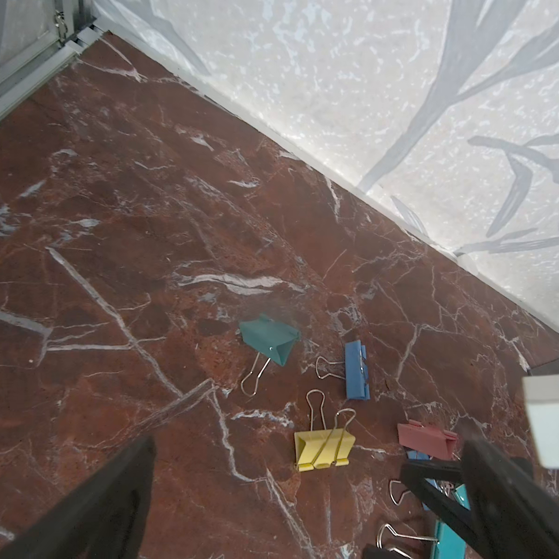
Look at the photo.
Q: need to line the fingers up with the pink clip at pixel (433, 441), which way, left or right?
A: right
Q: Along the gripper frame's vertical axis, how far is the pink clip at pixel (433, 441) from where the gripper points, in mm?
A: 171 down
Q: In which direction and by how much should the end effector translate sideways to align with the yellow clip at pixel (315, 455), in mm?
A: 8 to the right
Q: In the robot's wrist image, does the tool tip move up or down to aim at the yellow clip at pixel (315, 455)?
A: down
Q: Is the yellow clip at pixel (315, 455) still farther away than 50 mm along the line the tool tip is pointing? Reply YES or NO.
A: YES
